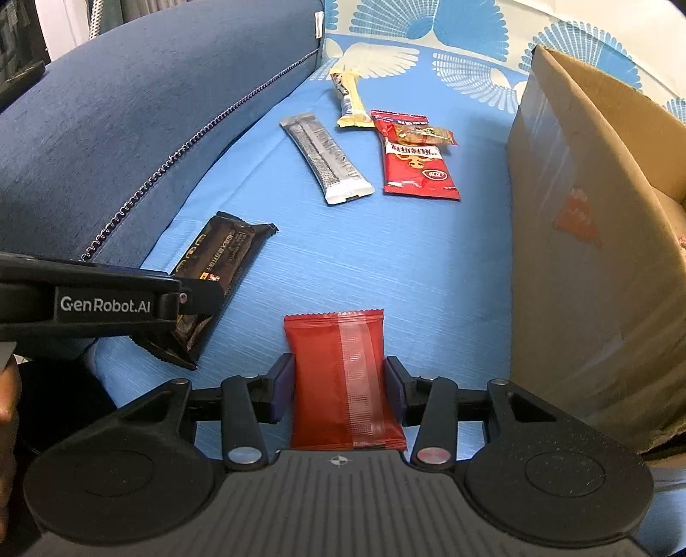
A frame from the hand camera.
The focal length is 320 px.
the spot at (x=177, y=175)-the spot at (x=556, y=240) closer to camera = spot at (x=556, y=240)
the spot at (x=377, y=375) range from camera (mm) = 140
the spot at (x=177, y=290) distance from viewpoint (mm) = 108
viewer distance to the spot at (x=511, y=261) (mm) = 217
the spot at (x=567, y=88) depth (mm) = 131
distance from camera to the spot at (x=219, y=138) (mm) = 297
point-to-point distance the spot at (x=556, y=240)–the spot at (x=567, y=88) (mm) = 101
